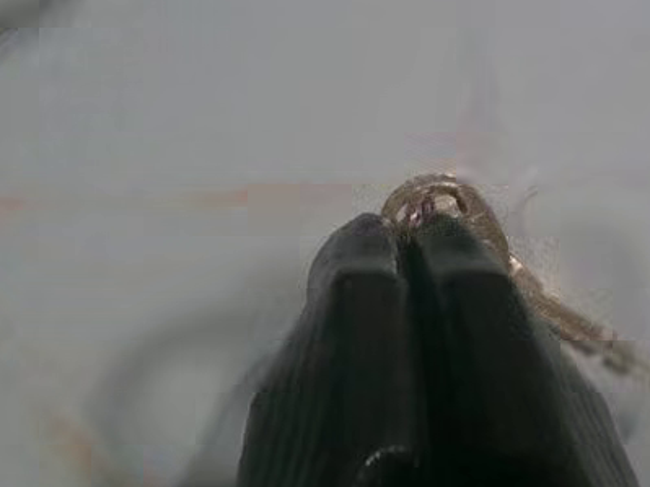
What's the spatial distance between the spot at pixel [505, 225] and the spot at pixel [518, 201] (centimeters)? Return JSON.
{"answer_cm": 0.8}
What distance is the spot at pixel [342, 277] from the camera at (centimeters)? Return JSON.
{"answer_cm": 7.4}
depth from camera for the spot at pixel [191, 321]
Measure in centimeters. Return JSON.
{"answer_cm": 12.2}
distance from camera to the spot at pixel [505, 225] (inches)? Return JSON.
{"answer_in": 5.4}
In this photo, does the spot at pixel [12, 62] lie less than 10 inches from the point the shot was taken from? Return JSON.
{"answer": true}
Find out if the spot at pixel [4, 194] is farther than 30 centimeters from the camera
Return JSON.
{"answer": false}
